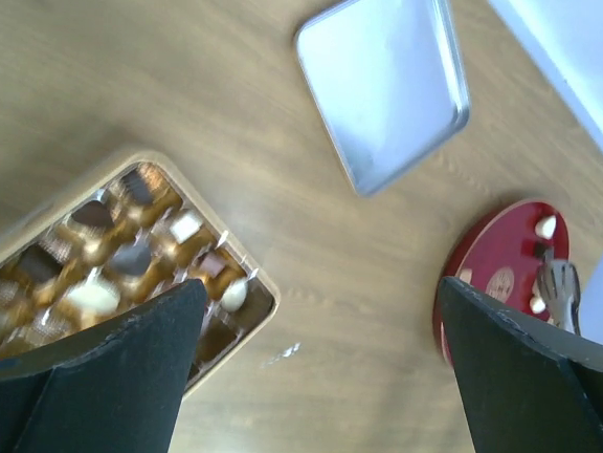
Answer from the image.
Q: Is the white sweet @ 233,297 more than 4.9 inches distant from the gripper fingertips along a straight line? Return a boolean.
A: true
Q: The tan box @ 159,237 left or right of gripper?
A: left
